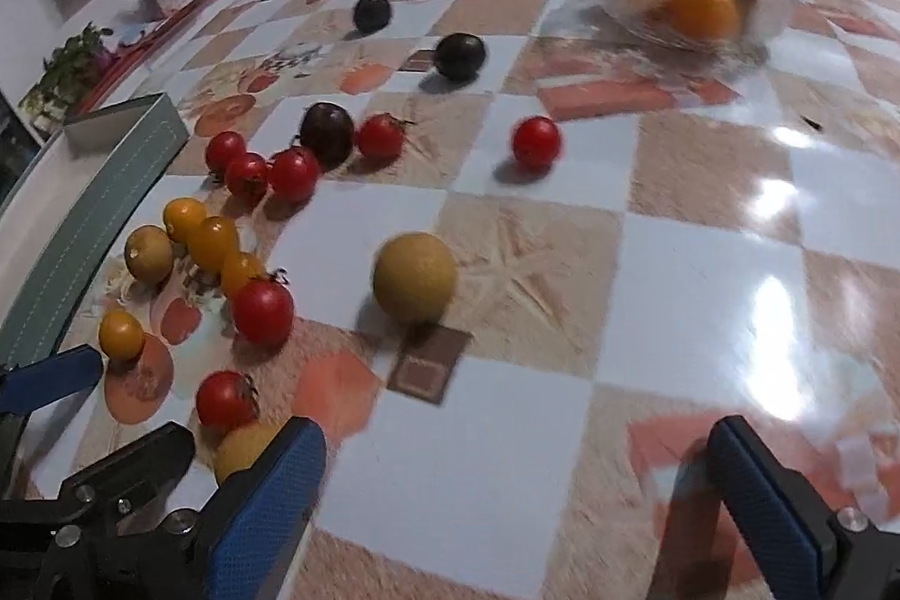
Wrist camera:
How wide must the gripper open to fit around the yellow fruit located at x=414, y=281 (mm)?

25 mm.

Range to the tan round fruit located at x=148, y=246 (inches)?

6.0 in.

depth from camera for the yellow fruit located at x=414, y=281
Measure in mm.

126 mm.

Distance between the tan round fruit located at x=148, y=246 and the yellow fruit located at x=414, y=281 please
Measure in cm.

13.1 cm.

